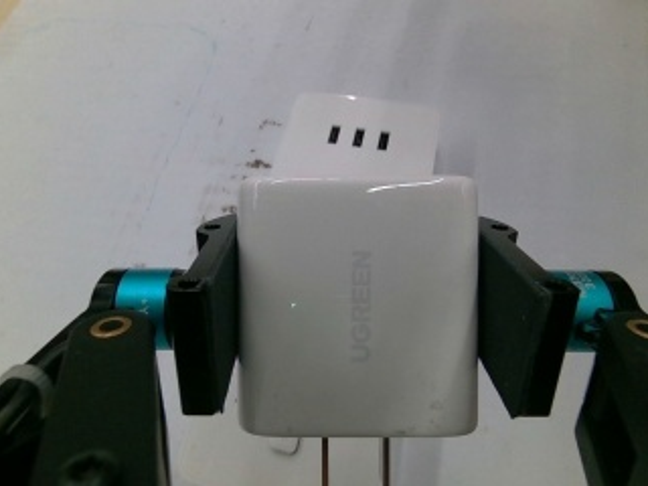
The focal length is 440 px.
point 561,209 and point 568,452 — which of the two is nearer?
point 568,452

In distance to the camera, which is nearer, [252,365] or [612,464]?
[612,464]

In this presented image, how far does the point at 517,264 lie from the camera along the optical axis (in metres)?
0.083

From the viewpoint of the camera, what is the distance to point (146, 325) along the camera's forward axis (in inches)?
2.83

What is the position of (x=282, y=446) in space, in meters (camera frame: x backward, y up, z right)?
(-0.182, -0.085, -0.017)

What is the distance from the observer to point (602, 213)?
24.7 centimetres

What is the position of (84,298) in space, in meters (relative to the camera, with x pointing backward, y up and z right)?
(-0.251, -0.032, -0.140)

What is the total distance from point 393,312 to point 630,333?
0.040m

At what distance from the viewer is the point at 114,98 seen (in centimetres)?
31.6

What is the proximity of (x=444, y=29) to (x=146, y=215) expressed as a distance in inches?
9.58

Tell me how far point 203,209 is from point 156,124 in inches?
3.22

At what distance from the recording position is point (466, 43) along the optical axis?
30.8cm

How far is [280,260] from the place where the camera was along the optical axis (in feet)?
0.303

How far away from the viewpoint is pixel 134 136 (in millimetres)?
299

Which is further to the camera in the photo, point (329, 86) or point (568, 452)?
point (329, 86)

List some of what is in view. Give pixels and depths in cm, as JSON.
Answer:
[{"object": "white UGREEN charger block", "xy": [353, 312], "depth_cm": 9.2}]

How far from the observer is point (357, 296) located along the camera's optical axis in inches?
3.60

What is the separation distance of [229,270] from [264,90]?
0.246 meters
